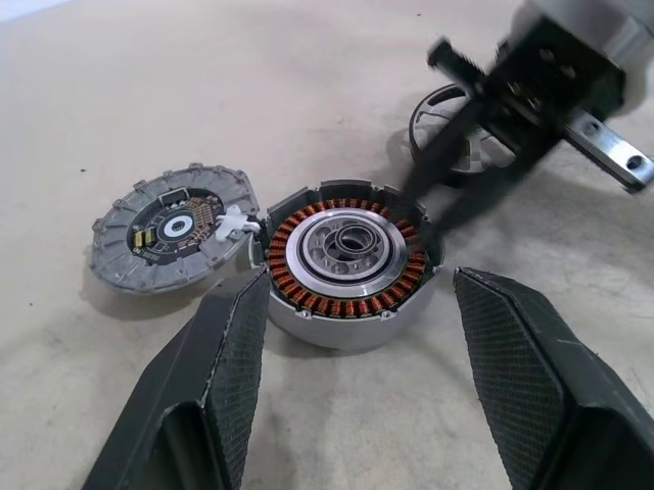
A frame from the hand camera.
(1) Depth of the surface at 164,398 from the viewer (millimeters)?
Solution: 61 millimeters
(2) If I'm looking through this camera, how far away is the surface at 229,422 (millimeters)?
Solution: 70 millimeters
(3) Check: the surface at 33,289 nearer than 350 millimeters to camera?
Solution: Yes
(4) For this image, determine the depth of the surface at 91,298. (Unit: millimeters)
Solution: 212 millimeters
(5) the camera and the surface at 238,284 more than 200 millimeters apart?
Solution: No
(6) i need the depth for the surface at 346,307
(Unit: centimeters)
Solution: 17.4 centimeters
